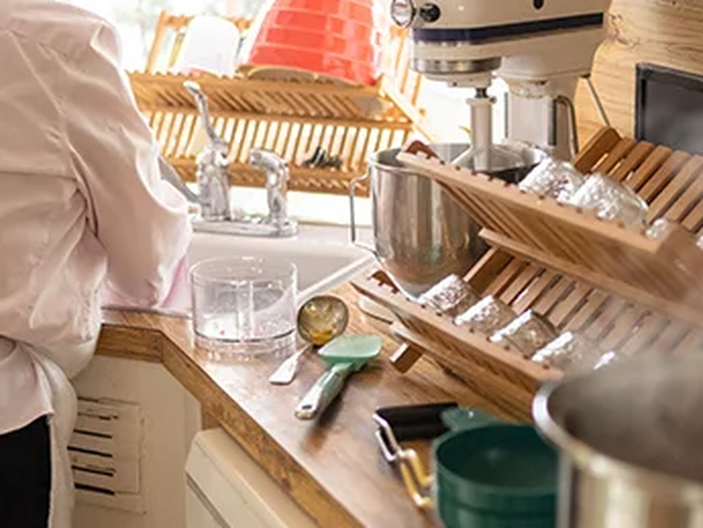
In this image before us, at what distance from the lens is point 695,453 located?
1146 mm

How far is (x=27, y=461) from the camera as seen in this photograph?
79.5 inches

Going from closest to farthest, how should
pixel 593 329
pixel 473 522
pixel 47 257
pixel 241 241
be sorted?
1. pixel 473 522
2. pixel 593 329
3. pixel 47 257
4. pixel 241 241

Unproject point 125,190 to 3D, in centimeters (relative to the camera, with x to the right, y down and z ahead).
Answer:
(-28, -9, 203)

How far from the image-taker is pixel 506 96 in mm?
2508

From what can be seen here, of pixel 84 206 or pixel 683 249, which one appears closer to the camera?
pixel 683 249

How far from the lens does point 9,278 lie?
194cm

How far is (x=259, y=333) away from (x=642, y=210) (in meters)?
0.59

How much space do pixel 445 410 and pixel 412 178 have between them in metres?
0.35

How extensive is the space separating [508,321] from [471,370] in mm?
67

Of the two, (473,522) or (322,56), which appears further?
(322,56)

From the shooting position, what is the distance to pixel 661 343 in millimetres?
1596

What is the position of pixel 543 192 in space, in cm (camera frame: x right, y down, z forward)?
(21, -8, 170)

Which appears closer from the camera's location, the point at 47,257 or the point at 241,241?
the point at 47,257

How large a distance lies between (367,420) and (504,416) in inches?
5.9

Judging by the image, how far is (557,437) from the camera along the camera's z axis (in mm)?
1004

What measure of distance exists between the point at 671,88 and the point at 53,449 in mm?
903

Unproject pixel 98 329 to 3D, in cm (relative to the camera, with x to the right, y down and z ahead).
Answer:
(-33, 9, 210)

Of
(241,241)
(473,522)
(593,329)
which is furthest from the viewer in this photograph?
(241,241)

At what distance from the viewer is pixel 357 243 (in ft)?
8.14

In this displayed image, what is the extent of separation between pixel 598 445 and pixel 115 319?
1.15 metres

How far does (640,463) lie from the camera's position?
3.72ft

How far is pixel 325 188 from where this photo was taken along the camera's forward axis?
2658 mm
